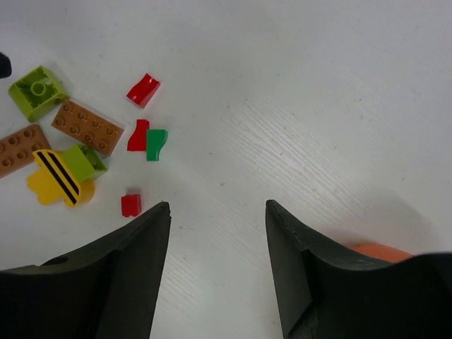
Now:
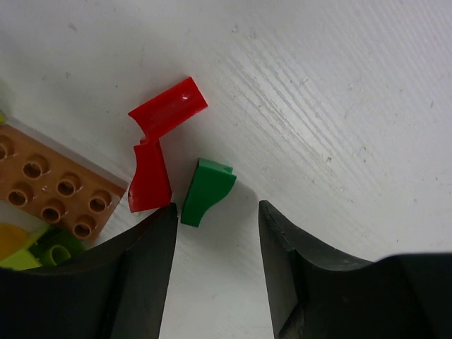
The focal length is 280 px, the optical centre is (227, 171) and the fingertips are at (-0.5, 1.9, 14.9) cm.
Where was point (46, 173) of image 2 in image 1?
[86, 117]
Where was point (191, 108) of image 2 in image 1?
[152, 85]
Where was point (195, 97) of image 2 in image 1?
[154, 80]
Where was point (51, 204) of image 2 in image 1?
[88, 132]
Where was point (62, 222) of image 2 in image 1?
[92, 141]
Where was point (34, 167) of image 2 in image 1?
[81, 114]
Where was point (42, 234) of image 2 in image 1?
[83, 145]
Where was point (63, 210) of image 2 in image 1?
[93, 136]
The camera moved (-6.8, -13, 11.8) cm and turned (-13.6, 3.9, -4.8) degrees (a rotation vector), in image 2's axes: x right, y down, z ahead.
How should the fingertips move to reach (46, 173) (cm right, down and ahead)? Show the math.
In image 1: (86, 117)
Lens distortion: small
Without the rotation = (86, 117) rotated by (13.6, -3.9, 4.8) degrees = (56, 25)
Shift in y = 25 - 173 = -148 px
Pixels from centre = 25 - 171 = -146 px
Depth = (focal length · move down - pixels from centre · move ahead) / shift = (280 · (-13) - (-146) · 11.8) / (-148) = (-3640 - (-1722.8)) / (-148) = -1917.2 / (-148) = 13.0 cm
Right of the camera = (x - centre x) · depth / focal length = (46 - 227) · 13.0 / 280 = -8.4 cm
Down from the camera = (y - centre y) · depth / focal length = (173 - 171) · 13.0 / 280 = 0.1 cm
Offset = (right, down, depth) - fingertips = (-8.4, 0.1, 13.0) - (-0.5, 1.9, 14.9) = (-7.9, -1.8, -1.9) cm
If I closed now, would that point be between the fingertips? no
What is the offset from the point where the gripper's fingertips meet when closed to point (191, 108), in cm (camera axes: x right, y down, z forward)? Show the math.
In image 1: (152, 85)
Lens distortion: small
Without the rotation = (152, 85) rotated by (13.6, -3.9, 4.8) degrees = (133, -6)
Shift in y = -6 - 108 = -114 px
Pixels from centre = -6 - 171 = -177 px
Depth = (focal length · move down - pixels from centre · move ahead) / shift = (280 · (-13) - (-177) · 11.8) / (-114) = (-3640 - (-2088.6)) / (-114) = -1551.4 / (-114) = 13.6 cm
Right of the camera = (x - centre x) · depth / focal length = (191 - 227) · 13.6 / 280 = -1.7 cm
Down from the camera = (y - centre y) · depth / focal length = (108 - 171) · 13.6 / 280 = -3.1 cm
Offset = (right, down, depth) - fingertips = (-1.7, -3.1, 13.6) - (-0.5, 1.9, 14.9) = (-1.2, -5.0, -1.3) cm
If I closed now, would that point be between the fingertips? no
